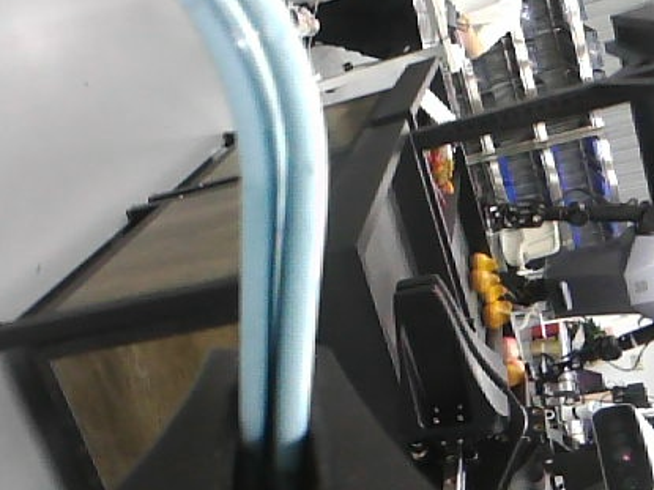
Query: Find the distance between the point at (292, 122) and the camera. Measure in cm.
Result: 9.0cm
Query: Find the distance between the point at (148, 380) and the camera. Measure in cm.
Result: 133.1cm
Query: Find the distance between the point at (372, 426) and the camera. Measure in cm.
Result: 9.5cm
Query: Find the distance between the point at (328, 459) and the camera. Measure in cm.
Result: 9.0cm
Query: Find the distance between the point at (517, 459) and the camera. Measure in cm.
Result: 40.9cm
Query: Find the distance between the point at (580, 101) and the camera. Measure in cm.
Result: 167.2cm
